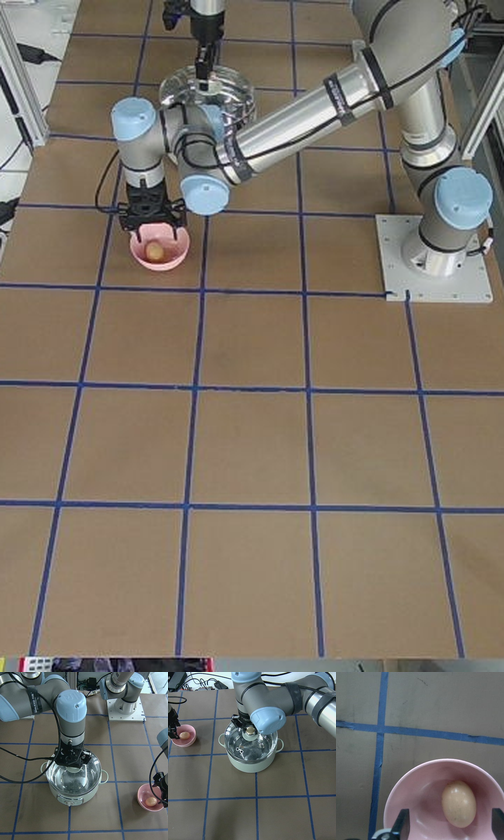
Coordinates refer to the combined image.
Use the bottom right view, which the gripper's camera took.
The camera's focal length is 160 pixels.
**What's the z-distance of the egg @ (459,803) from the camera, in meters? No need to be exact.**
0.19

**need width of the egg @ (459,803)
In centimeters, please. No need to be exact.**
4

